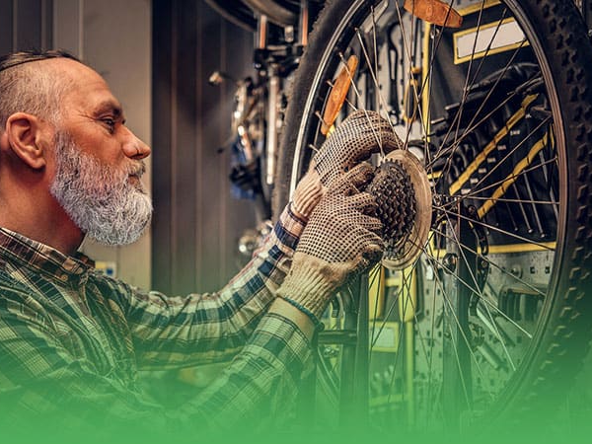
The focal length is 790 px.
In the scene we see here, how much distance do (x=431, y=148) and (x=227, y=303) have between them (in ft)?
1.99

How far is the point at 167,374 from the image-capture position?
121 inches

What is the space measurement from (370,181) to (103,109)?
1.45ft

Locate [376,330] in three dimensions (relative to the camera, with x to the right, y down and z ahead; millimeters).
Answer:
(223, 300, 2212)

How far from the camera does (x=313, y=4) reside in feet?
7.51

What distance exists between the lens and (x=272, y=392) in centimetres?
111

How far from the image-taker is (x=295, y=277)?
1.16 metres

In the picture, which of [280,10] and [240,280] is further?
[280,10]

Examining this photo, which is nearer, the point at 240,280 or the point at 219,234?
the point at 240,280

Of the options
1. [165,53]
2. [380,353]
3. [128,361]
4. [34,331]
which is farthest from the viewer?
[165,53]

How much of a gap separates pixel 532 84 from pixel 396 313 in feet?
3.19

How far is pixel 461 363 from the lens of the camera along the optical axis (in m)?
1.40

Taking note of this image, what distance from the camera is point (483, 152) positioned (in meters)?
1.57

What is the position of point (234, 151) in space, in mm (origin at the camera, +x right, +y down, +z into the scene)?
(-255, -291, 3278)

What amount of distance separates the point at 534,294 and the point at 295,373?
1.97 feet

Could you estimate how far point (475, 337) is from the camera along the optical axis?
61.7 inches

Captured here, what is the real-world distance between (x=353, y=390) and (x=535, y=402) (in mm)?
325

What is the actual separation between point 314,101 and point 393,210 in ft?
1.64

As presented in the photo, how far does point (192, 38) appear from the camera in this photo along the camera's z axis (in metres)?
3.46

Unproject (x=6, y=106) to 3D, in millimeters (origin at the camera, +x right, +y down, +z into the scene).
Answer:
(-447, -179, 1222)

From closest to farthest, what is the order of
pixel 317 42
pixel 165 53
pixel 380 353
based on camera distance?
pixel 317 42 < pixel 380 353 < pixel 165 53

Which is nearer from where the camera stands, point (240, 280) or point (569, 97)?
point (569, 97)

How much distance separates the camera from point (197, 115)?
136 inches
